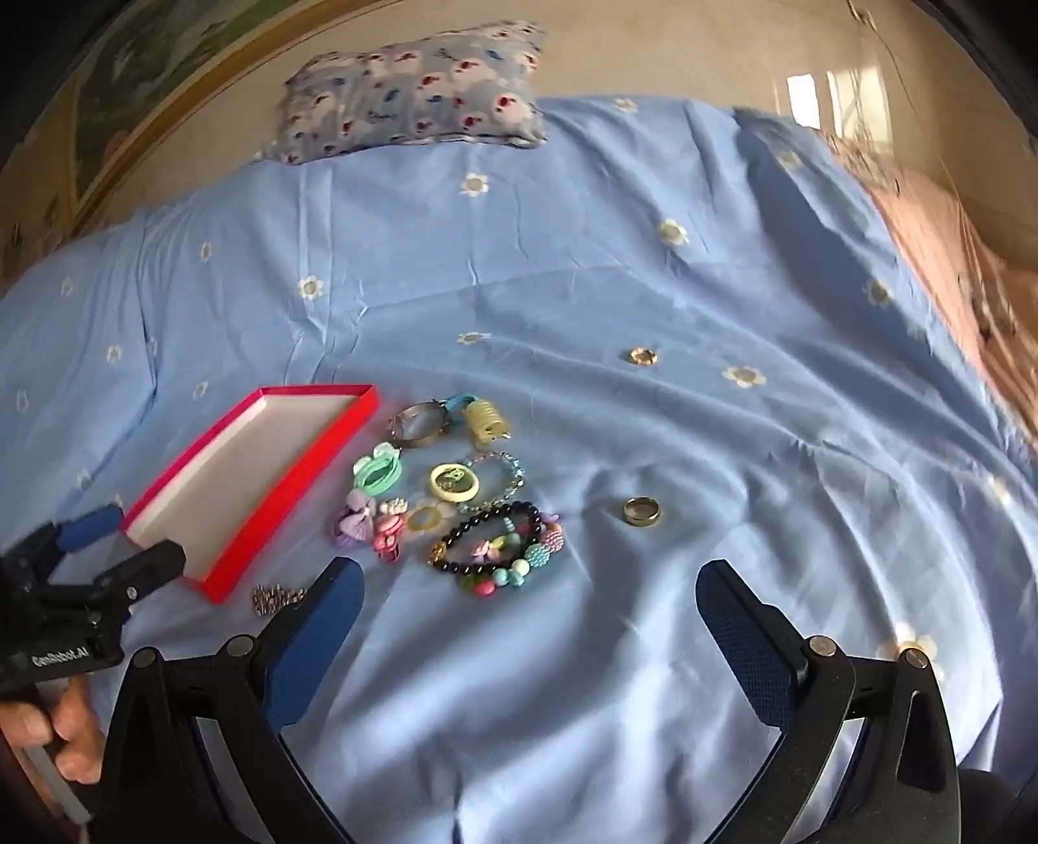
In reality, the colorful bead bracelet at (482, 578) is 60 mm wide.
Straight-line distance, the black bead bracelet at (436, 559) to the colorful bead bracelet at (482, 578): 33 mm.
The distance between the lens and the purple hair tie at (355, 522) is 251 mm.
